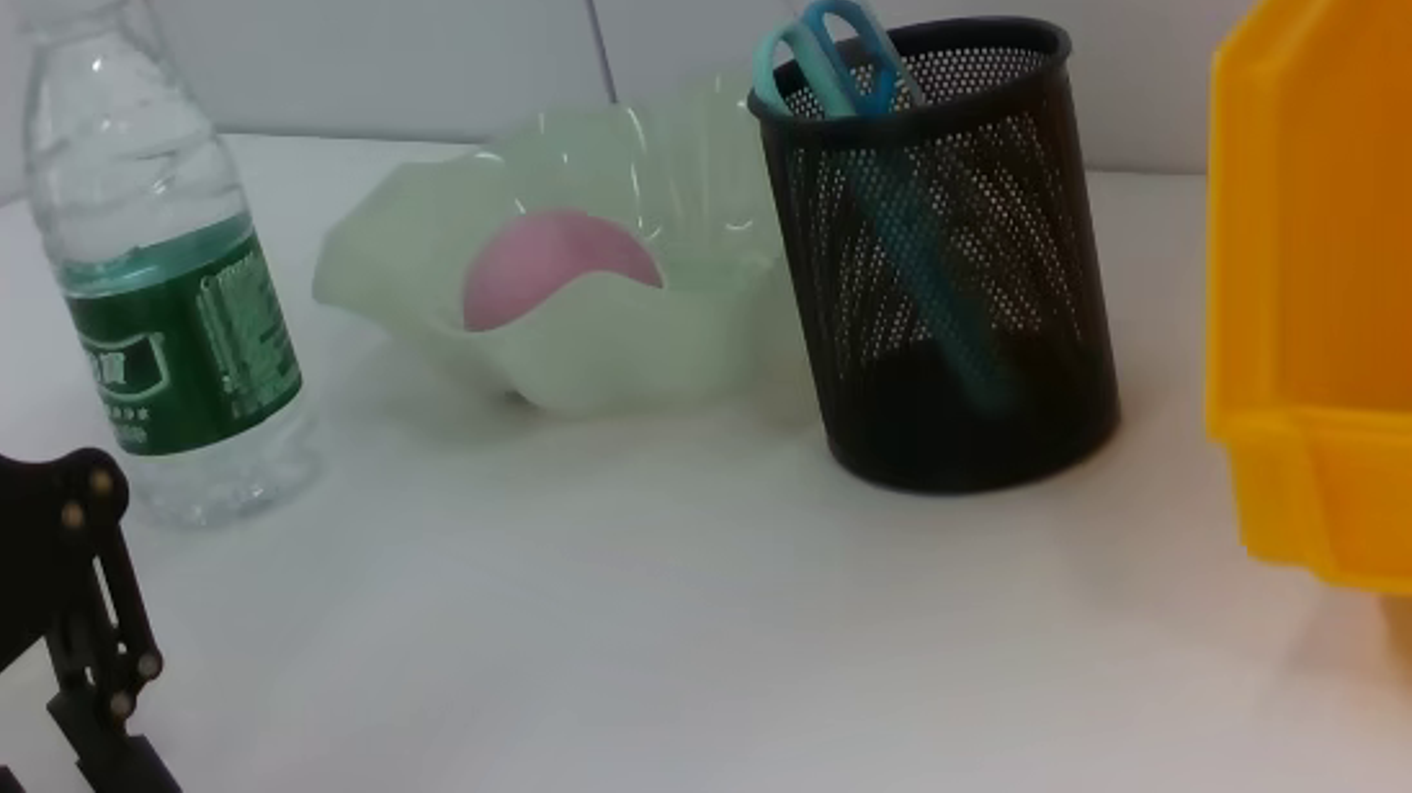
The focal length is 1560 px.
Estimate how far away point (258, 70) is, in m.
0.961
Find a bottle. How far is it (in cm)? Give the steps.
Location: (132, 176)
Endpoints: (53, 263), (244, 200)
Size in the image = sqrt((244 - 53)**2 + (263 - 200)**2) = 201 px
Actual size ~ 5.8 cm
Distance from the camera = focal length * actual size / size in the image = 1560 * 5.8 / 201 = 45.0 cm
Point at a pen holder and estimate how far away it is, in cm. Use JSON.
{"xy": [975, 173], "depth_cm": 37.9}
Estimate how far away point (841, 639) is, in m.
0.362
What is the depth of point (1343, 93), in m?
0.339
